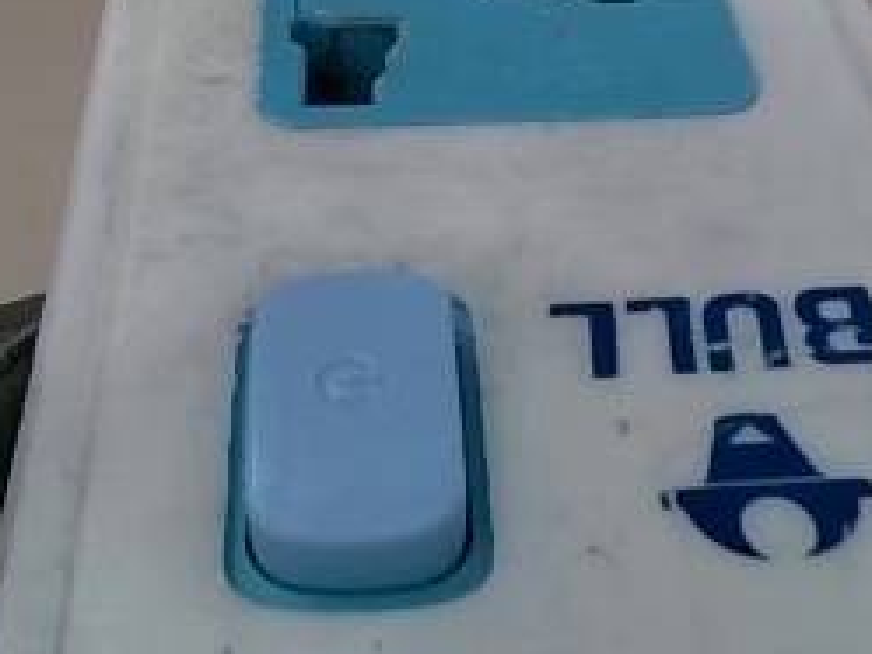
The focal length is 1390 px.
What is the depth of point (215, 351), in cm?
7.4
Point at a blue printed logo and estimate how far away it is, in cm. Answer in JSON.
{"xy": [754, 459], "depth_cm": 6.8}
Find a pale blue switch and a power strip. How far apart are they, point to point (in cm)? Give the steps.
Pale blue switch: pixel (351, 417), depth ≈ 6.7 cm
Power strip: pixel (562, 519), depth ≈ 6.6 cm
Offset in the image plane ≈ 1.1 cm
Depth offset = 6.7 − 6.6 = 0.1 cm
Total distance = √(offset in the image plane² + depth offset²) = √(1.1² + 0.1²) = 1.1 cm
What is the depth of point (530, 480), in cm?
6.8
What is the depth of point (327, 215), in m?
0.081
